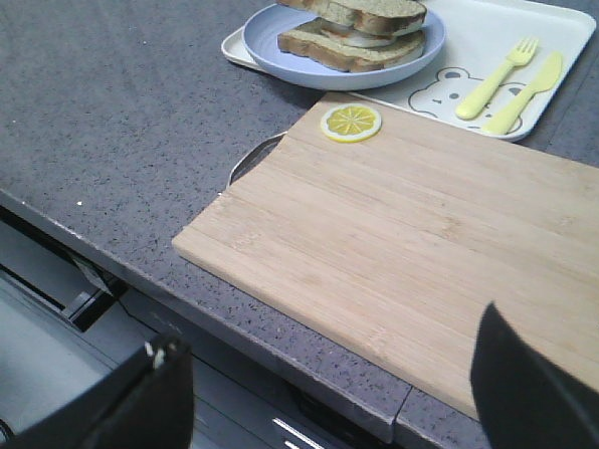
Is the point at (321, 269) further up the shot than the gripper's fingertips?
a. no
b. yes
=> b.
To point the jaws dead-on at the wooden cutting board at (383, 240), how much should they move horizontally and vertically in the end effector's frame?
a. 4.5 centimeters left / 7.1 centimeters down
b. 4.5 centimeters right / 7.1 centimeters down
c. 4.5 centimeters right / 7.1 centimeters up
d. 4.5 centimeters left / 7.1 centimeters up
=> b.
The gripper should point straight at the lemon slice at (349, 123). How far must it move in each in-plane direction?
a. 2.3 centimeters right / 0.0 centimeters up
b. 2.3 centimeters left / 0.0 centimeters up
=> a.
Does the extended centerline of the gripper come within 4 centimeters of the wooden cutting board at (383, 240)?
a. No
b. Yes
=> a.
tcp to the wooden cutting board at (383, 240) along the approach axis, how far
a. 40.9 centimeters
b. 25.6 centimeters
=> b.
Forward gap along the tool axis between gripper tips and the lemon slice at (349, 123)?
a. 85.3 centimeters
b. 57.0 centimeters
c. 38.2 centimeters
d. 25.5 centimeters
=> c.
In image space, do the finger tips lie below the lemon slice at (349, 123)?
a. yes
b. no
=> a.
